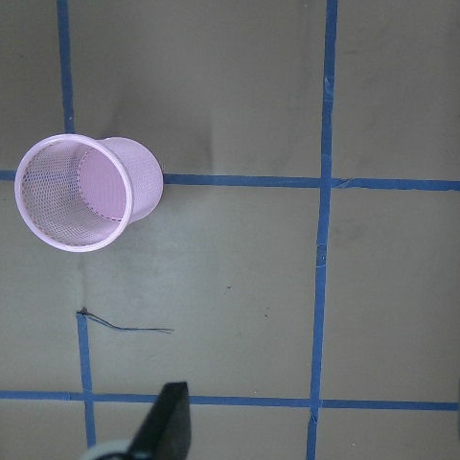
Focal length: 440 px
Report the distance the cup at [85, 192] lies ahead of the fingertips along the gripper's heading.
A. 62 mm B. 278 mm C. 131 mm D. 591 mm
B. 278 mm
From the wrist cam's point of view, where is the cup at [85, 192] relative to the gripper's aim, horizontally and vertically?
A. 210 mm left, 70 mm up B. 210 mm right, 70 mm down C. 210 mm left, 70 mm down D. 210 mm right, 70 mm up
A. 210 mm left, 70 mm up
